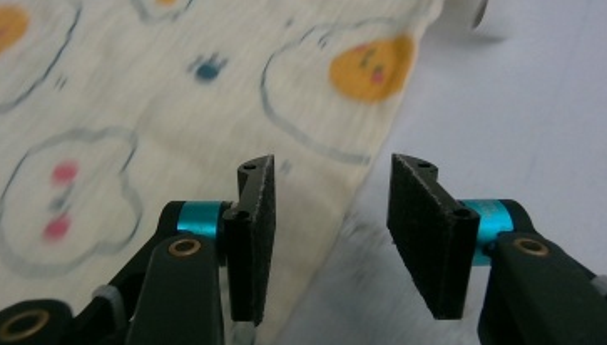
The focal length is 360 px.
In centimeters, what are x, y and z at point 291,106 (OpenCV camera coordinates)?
(-0.5, -2.6, 14.4)

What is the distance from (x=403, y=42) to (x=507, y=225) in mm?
107

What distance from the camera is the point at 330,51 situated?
15.9 centimetres

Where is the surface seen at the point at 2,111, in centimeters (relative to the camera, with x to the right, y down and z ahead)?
(-12.2, -2.5, 14.3)

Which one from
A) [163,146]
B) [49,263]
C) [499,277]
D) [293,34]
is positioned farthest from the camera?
[293,34]

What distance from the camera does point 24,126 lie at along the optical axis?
139 millimetres

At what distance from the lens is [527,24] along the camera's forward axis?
0.17 metres

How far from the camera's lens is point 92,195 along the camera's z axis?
0.409 feet

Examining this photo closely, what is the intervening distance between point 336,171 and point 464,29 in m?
0.10

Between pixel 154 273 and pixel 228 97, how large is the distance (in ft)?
0.32

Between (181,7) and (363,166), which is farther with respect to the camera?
(181,7)

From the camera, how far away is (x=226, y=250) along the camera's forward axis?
0.07 meters

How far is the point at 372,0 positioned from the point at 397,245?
0.402 feet

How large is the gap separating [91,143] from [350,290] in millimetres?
108

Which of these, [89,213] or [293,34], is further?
[293,34]

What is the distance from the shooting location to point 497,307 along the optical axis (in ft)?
0.22

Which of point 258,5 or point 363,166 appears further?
point 258,5

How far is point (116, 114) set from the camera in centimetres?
14.2

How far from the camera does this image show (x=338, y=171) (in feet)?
0.42

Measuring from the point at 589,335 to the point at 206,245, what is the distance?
0.195 feet

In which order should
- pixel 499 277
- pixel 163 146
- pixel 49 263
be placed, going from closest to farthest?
pixel 499 277 → pixel 49 263 → pixel 163 146

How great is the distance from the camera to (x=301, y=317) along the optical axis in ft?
0.35

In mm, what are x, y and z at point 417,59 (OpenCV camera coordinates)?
(48, -48, 154)
